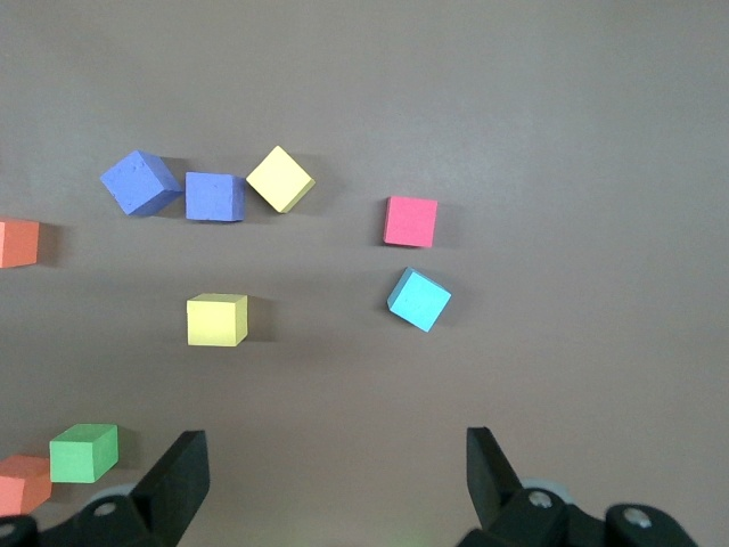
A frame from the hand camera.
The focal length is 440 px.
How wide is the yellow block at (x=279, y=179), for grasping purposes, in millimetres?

62 mm.

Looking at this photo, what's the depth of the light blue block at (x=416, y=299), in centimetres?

56.5 cm.

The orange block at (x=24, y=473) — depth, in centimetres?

62.8 cm.

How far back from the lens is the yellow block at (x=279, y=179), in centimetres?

54.3 cm.

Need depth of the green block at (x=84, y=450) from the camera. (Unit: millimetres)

595 mm.

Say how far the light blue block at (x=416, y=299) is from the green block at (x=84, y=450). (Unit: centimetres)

49.5 cm.

